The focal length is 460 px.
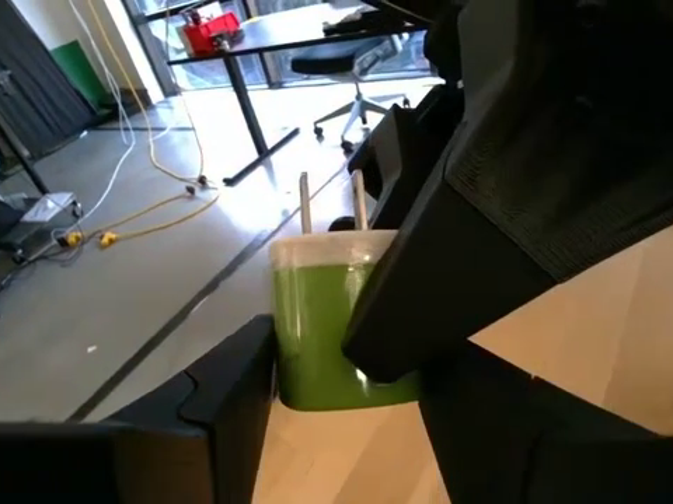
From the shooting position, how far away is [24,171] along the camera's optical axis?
11.303ft

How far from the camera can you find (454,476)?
84mm

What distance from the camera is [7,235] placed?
111.64 inches

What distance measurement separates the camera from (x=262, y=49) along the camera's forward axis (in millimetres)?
2097

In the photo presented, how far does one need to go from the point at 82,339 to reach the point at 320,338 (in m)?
2.232

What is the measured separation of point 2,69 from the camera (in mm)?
2556

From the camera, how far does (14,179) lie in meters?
3.403

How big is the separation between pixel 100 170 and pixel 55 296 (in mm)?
1780

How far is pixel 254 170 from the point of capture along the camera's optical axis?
9.873 ft

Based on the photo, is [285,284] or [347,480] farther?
[347,480]

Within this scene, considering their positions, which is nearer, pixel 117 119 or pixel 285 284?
pixel 285 284

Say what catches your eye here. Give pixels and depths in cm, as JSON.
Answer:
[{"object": "green charger plug", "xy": [317, 329], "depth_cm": 9.0}]

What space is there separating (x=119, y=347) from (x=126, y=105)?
3.590 m

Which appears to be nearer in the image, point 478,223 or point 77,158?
point 478,223

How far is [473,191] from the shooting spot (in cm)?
8.2

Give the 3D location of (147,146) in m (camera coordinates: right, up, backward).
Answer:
(-1.701, 0.950, -3.955)

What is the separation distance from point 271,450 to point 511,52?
367 millimetres

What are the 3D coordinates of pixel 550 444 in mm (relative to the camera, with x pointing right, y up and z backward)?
(26, -24, -58)
